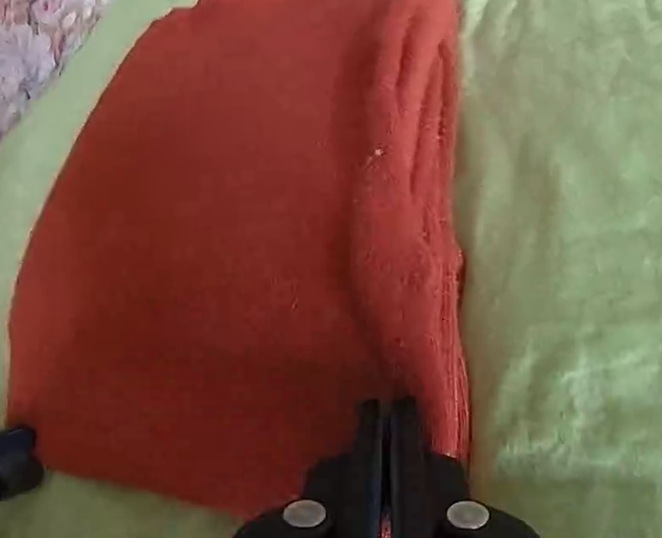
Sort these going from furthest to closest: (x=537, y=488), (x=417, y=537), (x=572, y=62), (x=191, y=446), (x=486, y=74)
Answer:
1. (x=486, y=74)
2. (x=572, y=62)
3. (x=191, y=446)
4. (x=537, y=488)
5. (x=417, y=537)

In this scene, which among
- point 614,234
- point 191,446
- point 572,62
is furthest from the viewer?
point 572,62

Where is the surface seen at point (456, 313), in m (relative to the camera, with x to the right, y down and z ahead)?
(0.033, 0.012, 0.135)

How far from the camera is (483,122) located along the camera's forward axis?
0.616 feet

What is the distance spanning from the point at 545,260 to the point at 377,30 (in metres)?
0.13

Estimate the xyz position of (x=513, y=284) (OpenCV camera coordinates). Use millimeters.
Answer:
(49, 4, 133)

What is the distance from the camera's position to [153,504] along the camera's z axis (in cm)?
16.1

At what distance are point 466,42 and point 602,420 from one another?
20.3 cm

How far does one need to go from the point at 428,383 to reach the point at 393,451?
0.02 meters

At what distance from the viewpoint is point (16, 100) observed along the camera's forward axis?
60.0cm

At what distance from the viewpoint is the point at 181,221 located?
0.19m

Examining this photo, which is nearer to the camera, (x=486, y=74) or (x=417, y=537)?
(x=417, y=537)

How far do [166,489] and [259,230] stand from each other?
0.295ft

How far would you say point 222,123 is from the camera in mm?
213

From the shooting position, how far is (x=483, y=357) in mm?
126

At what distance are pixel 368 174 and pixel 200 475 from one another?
0.342 ft

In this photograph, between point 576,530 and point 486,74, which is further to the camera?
point 486,74

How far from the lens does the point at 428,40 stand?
0.647 ft

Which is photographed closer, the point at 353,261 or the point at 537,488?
the point at 537,488

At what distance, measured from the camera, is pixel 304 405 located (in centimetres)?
13.5

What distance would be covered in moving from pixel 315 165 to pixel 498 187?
0.06 metres

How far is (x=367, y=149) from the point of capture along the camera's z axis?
16.2 centimetres

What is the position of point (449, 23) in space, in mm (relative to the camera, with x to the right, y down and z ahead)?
(53, -115, 219)
